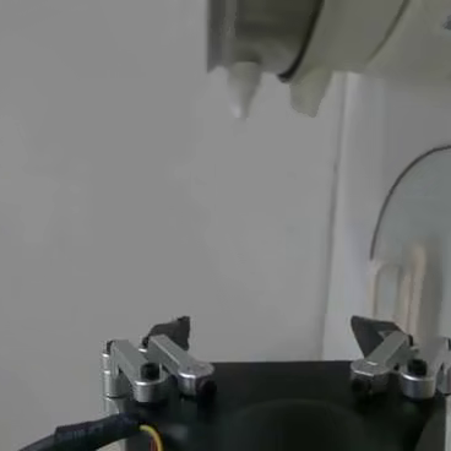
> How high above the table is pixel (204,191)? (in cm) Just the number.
20.9
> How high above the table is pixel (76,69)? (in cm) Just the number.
40.2
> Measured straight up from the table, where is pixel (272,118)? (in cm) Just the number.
10.9
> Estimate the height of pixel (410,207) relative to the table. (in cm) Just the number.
0.0
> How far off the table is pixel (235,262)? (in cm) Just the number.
15.6
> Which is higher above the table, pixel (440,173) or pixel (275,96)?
pixel (275,96)
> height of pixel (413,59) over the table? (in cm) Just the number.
6.1
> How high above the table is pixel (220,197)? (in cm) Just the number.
18.5
